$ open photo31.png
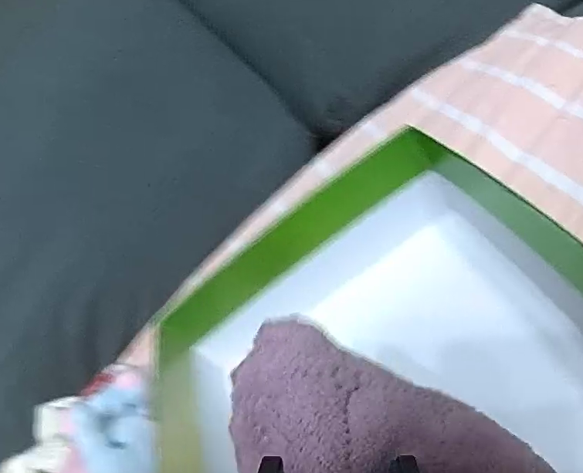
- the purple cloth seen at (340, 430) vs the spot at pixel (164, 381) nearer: purple cloth seen at (340, 430)
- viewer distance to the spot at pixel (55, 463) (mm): 332
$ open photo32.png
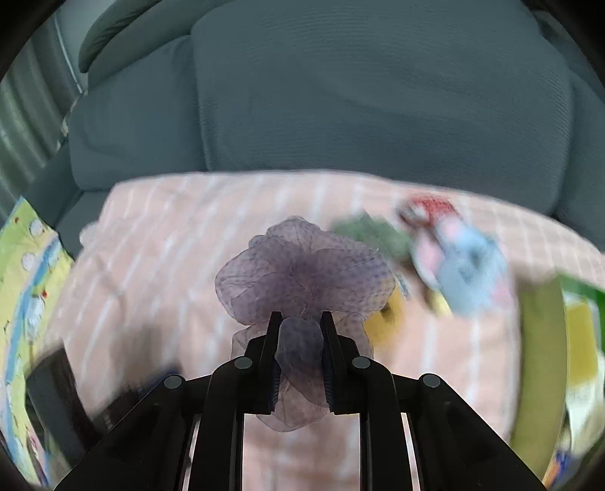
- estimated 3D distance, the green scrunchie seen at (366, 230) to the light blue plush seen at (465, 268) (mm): 106
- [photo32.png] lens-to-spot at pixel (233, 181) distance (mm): 375
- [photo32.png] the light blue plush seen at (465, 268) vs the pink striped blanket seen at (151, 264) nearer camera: light blue plush
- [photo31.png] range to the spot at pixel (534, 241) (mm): 184
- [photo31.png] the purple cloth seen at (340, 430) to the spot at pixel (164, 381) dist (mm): 170
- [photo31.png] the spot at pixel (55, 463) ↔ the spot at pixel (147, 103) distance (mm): 331
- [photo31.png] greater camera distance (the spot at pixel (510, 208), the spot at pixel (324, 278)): spot at pixel (324, 278)
